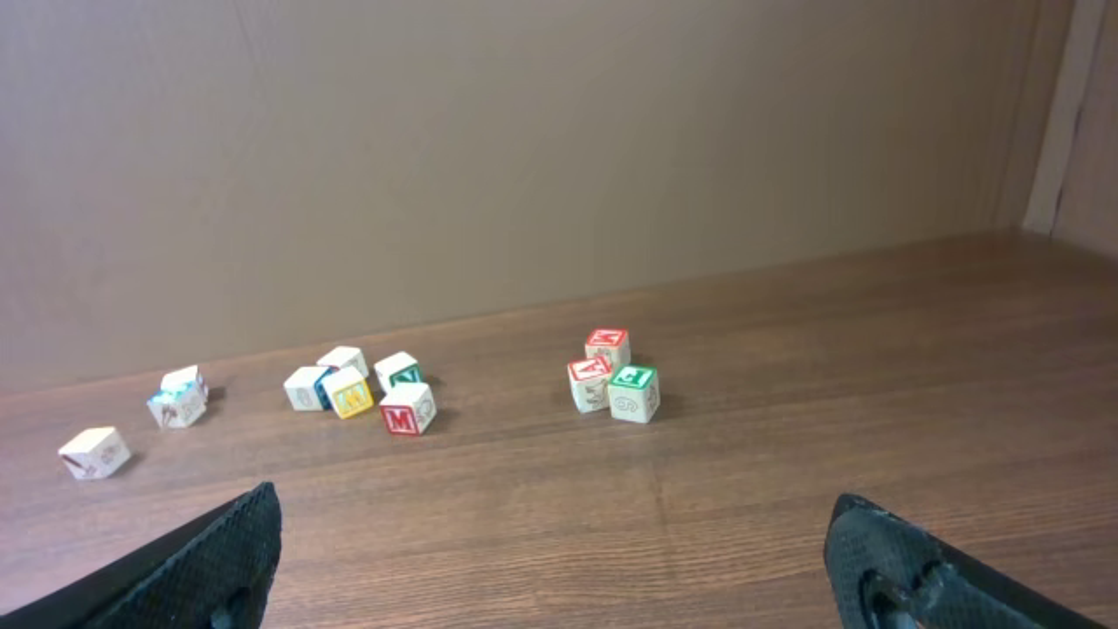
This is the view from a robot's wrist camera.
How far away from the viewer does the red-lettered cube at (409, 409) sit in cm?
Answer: 44.2
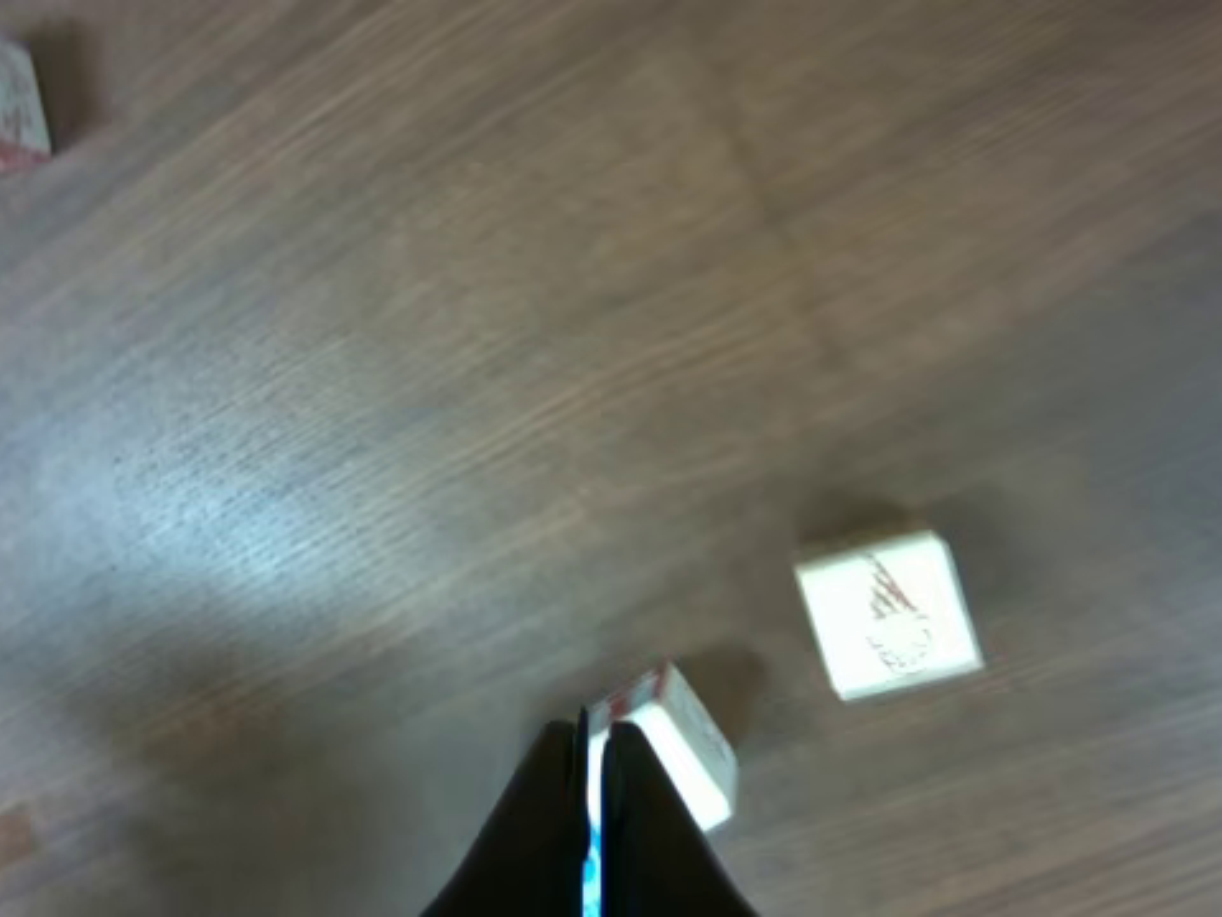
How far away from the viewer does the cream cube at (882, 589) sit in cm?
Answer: 17.4
